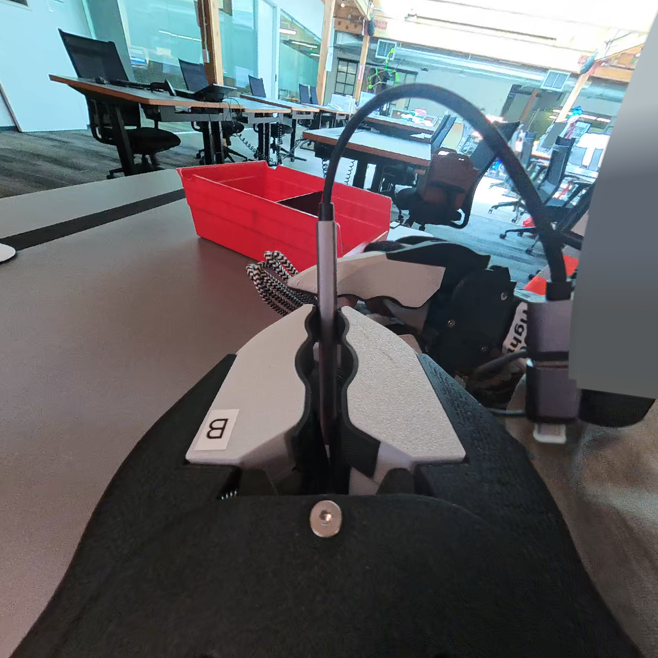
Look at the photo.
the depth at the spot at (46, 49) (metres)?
approx. 3.437 m

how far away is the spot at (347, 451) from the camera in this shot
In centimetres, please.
approx. 7.5 cm

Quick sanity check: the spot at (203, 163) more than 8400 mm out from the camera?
no

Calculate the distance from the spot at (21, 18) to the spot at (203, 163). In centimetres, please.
approx. 237.3 cm

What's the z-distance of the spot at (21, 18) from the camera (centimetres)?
approx. 316.9 cm

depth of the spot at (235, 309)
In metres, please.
approx. 0.345 m

